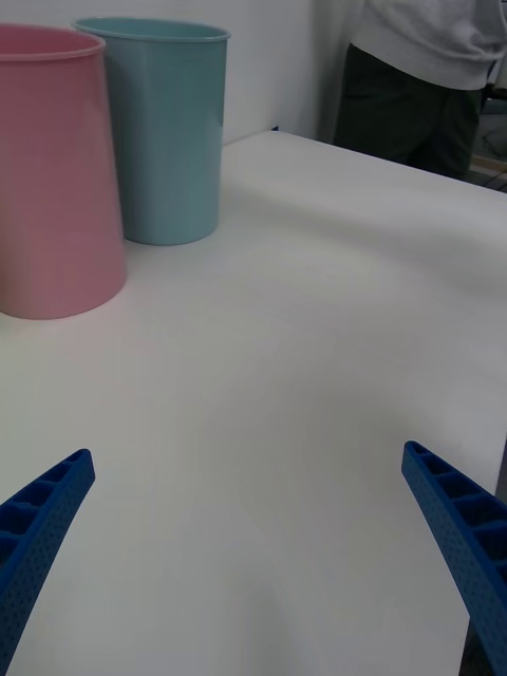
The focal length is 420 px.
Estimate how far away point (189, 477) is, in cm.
28.8
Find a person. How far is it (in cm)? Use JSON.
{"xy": [424, 74], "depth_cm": 92.8}
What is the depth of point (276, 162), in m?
0.775
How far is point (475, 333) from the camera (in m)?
0.458
